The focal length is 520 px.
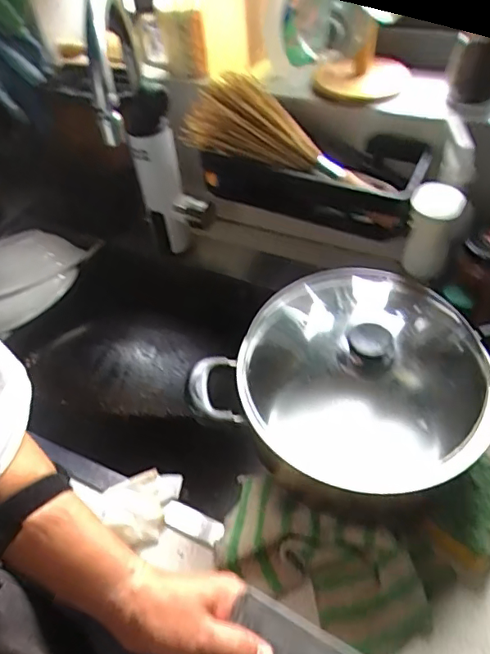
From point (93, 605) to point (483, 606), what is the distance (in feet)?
1.171

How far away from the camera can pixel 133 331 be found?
0.688 meters

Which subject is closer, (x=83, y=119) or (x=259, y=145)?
(x=259, y=145)

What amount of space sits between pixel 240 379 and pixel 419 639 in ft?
0.956

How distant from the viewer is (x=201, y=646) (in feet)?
1.265

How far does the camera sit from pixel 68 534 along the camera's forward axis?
0.408m

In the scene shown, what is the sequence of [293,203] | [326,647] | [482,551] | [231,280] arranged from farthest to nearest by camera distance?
1. [231,280]
2. [293,203]
3. [482,551]
4. [326,647]

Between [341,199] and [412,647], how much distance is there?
0.507 meters

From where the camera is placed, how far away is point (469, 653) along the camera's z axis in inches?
18.50

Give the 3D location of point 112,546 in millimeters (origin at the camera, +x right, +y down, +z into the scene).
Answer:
(-110, 182, 430)

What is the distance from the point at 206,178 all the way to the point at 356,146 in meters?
0.240

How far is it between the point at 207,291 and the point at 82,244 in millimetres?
270

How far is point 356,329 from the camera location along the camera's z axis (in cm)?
50.2

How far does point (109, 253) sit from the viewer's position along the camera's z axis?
940 millimetres

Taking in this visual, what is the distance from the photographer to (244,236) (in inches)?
36.12

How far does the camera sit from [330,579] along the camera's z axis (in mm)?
511

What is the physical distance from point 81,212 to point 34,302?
0.690 ft

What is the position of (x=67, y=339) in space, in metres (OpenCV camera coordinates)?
(-0.239, 0.017, 0.699)

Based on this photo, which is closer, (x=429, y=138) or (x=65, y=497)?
(x=65, y=497)

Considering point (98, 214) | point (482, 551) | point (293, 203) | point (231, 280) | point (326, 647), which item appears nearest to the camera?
point (326, 647)

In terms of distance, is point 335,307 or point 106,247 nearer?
point 335,307

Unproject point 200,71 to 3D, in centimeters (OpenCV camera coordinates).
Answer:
(-6.4, -36.7, 74.6)

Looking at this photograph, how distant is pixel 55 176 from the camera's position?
93.4 centimetres
